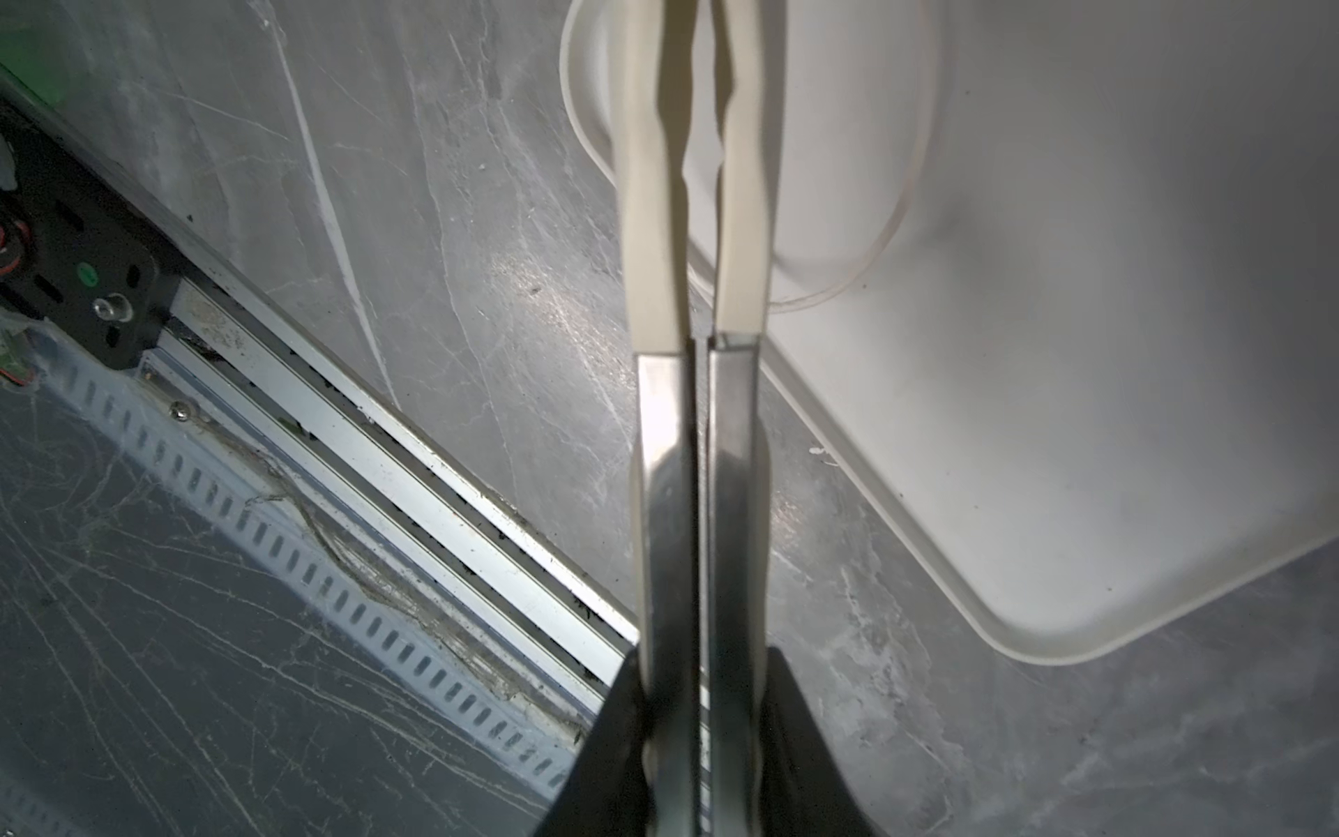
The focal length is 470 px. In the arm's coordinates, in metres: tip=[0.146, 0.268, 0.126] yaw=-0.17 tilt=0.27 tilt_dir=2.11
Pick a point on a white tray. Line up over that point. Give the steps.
White tray: pixel (1067, 388)
Where the gripper would land: (695, 673)
Gap right in the picture ~ 0.121 m
Gap up in the picture ~ 0.034 m
Picture right, in the arm's axes = (cos(yaw), sin(yaw)) = (cos(-0.17), sin(-0.17)) = (0.986, -0.169)
Picture up, in the arm's axes = (-sin(yaw), cos(yaw)) = (0.169, 0.986)
Move = gap right * picture right + gap up * picture up = 0.121 * (0.986, -0.169) + 0.034 * (0.169, 0.986) = (0.125, 0.013) m
Target = tip + move = (0.146, 0.268) + (0.125, 0.013) = (0.271, 0.281) m
Length of the move = sqrt(0.125**2 + 0.013**2) = 0.126 m
Lined up before the move (within 0.02 m)? 0.126 >= 0.02, so no
